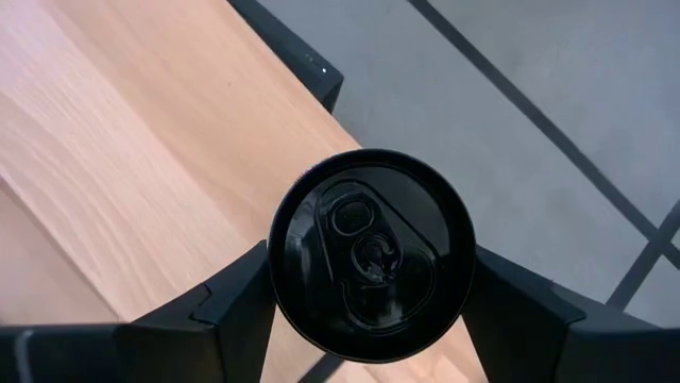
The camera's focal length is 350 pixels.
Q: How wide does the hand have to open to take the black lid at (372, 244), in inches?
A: 2.1 inches
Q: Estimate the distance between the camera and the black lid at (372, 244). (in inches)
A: 3.6 inches
